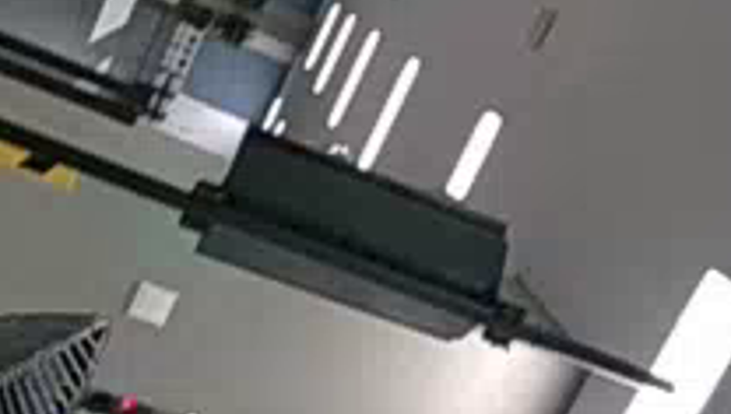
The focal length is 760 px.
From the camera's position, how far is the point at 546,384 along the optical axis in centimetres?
269.8

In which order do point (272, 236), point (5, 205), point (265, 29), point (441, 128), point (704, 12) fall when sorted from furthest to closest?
point (265, 29) → point (441, 128) → point (704, 12) → point (5, 205) → point (272, 236)

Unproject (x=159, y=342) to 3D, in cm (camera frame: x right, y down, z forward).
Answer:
(-63.7, 41.4, 243.2)

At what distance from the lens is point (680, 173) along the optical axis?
2681mm

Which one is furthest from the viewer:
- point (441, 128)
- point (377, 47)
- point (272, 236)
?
point (377, 47)

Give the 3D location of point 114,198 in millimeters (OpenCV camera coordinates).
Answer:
(-742, -30, 2273)

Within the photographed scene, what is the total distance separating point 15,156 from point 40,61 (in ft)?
1.29

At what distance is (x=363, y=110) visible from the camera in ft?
22.33

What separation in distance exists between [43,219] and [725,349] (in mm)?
2006

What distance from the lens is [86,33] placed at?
5.20 meters

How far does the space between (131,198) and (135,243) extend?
14.4 cm

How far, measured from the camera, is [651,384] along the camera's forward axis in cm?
193.6

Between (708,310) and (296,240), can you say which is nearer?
(296,240)

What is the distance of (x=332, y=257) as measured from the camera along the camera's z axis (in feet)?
5.54

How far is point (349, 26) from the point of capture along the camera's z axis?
8.21 metres

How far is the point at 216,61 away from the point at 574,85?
6161 mm

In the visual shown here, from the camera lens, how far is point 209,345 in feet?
8.07

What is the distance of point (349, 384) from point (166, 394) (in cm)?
58.2

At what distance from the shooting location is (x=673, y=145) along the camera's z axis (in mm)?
2763

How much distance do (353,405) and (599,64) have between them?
1.93 m

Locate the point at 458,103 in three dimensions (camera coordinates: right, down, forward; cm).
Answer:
(61.0, -68.3, 492.9)

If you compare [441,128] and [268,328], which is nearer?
[268,328]

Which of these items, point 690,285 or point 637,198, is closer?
point 690,285
